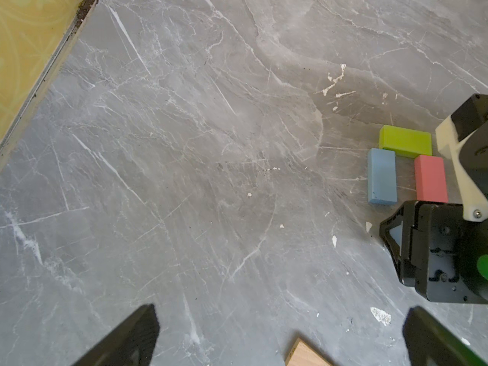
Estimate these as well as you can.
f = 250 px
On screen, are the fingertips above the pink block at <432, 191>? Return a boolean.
False.
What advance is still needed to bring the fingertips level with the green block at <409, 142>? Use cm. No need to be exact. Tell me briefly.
23 cm forward.
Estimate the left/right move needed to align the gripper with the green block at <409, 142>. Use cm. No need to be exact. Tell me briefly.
Probably 16 cm to the right.
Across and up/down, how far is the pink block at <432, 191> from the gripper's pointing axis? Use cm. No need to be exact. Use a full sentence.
The gripper should go 18 cm to the right and 6 cm down.
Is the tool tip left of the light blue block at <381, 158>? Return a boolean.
true
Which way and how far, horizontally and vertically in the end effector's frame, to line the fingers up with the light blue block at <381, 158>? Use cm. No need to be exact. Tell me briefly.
You'd move 13 cm to the right and 3 cm down.
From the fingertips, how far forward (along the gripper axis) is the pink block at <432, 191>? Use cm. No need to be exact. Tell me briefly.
Around 19 cm to go.
